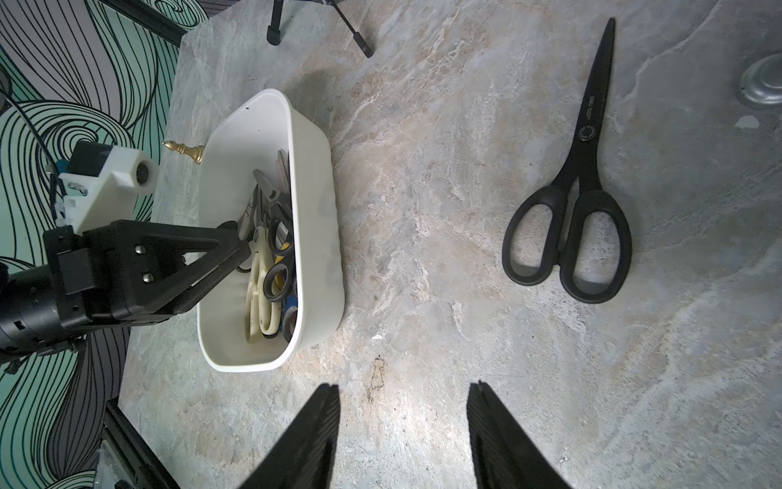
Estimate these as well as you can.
- Suppose a depth sensor read the scissors @ column 579, row 168 as exactly as far away as the black tripod @ column 273, row 33, and the reading for the black tripod @ column 273, row 33 was accurate. Was the reading for the scissors @ column 579, row 168 too high or too low?
- Too high
- If pixels are streamed from the bottom row upward, does the black tripod @ column 273, row 33 arrive before the scissors @ column 579, row 168?
- No
- Annotating this image, I draw a line starting at the black tripod @ column 273, row 33 and ending at the gripper. Does it head left or right?
- Right
- If x increases rightward in the image, is the image x of the scissors @ column 579, row 168 minus the image x of the black tripod @ column 273, row 33 positive or negative?
- Positive
- With scissors working up from the picture's bottom, which of the black tripod @ column 273, row 33 or the scissors @ column 579, row 168 do they reach first?
- The scissors
- Which would a lidar pulse from the camera bounce back from sooner: the scissors @ column 579, row 168 or the black tripod @ column 273, row 33?
- The scissors
